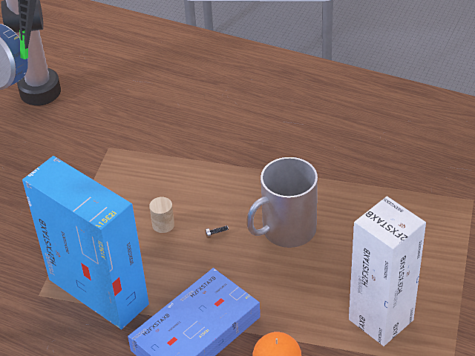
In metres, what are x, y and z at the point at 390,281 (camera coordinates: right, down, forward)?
(0.199, 0.135, 1.370)

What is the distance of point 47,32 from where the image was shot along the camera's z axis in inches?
79.32

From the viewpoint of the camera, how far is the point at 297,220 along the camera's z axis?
1567 mm

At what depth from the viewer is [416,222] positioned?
4.436 ft

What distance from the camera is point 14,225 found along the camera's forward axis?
1.667 meters

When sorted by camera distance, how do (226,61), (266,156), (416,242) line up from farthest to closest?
(226,61) → (266,156) → (416,242)

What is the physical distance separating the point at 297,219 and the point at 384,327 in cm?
21.8

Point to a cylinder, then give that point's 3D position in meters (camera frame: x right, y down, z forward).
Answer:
(162, 214), at (-0.116, 0.056, 1.611)

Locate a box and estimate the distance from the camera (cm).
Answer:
[87, 240], 140.5 cm

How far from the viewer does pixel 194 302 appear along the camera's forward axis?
1496 millimetres

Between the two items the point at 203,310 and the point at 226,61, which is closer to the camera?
the point at 203,310

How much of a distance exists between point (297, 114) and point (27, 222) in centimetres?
49.9

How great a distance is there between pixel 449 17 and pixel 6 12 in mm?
2051

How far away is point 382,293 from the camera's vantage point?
1.400m

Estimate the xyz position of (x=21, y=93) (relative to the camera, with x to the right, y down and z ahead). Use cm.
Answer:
(-38.1, -14.9, 185.6)

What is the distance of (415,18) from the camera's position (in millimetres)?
3464

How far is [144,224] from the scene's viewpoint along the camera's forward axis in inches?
65.17

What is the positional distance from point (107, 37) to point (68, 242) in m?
0.651

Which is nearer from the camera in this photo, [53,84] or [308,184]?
[308,184]
